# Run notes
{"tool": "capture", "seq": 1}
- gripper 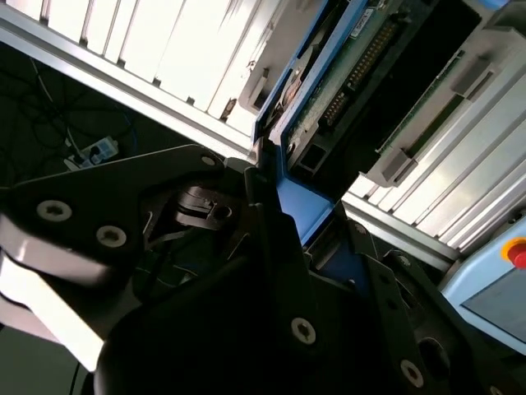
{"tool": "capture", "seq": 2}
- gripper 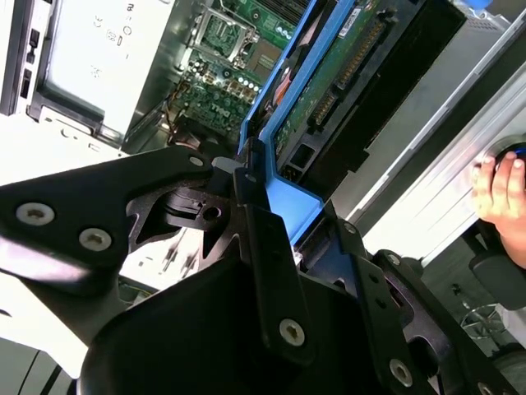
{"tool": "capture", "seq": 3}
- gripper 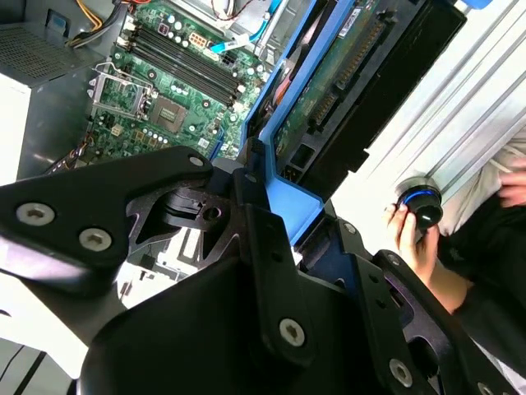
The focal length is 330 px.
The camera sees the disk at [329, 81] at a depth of 12.7 centimetres.
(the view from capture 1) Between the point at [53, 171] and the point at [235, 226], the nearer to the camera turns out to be the point at [235, 226].
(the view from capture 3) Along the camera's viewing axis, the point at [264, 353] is 6.0 centimetres out.
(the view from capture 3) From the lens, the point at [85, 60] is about 36.8 centimetres away.
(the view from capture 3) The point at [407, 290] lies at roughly 10.8 centimetres from the camera.
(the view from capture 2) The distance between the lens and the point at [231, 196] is 11.2 centimetres.
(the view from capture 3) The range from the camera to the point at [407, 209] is 47.3 centimetres.
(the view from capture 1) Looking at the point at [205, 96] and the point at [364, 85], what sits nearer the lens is the point at [364, 85].
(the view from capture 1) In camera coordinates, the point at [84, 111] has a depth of 119.8 centimetres.
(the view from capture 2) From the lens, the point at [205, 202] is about 10.9 centimetres away.
